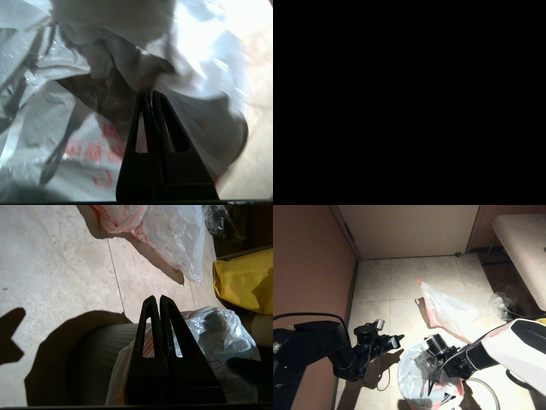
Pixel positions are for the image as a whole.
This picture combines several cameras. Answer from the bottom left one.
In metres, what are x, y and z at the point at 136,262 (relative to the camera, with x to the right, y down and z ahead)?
(0.001, -0.118, 0.484)

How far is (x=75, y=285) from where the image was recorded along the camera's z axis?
384 mm

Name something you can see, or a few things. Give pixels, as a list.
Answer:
- bin (93, 355)

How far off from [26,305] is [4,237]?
11.6cm

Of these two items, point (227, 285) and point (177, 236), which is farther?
point (227, 285)

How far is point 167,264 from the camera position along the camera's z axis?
559 millimetres

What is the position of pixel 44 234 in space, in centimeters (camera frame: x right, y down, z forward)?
(-17.0, -13.4, 34.3)

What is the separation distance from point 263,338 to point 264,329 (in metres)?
0.036

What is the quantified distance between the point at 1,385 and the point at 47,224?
0.962 ft

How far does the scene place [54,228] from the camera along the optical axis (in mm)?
354

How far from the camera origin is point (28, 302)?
33.1 centimetres

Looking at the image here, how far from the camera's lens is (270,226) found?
69.6cm

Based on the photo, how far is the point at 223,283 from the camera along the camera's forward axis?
0.677 metres

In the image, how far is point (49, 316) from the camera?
35.4cm

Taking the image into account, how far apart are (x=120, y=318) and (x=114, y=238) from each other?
7.56 inches

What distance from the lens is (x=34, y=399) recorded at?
338mm

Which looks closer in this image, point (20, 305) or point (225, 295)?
point (20, 305)
